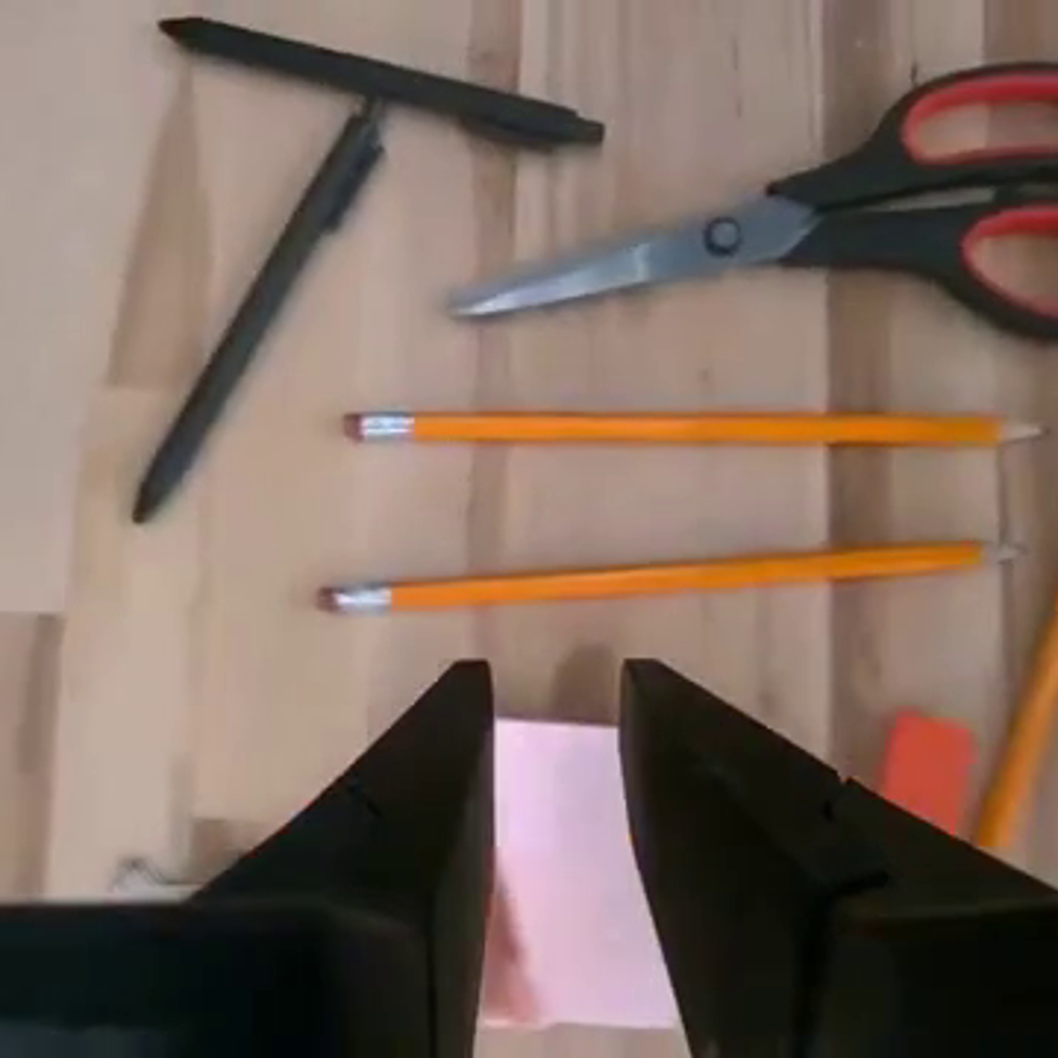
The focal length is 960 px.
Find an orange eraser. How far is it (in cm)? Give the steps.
Location: (927, 745)
Opposite edges: (883, 762), (966, 778)
Apparent size = sqrt((966 - 883)**2 + (778 - 762)**2) = 85 px
Actual size ~ 2.1 cm
Depth = focal length * actual size / apparent size = 960 * 2.1 / 85 = 23.7 cm
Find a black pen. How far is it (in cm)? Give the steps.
Location: (354, 157)
Opposite edges: (136, 518), (381, 109)
Apparent size = sqrt((381 - 136)**2 + (518 - 109)**2) = 477 px
Actual size ~ 14.2 cm
Depth = focal length * actual size / apparent size = 960 * 14.2 / 477 = 28.6 cm
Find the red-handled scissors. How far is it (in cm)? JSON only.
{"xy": [803, 224], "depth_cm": 26.0}
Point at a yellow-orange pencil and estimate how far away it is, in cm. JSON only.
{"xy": [1033, 724], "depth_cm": 24.0}
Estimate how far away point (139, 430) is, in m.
0.289
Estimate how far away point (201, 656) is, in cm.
27.8
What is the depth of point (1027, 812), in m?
0.242
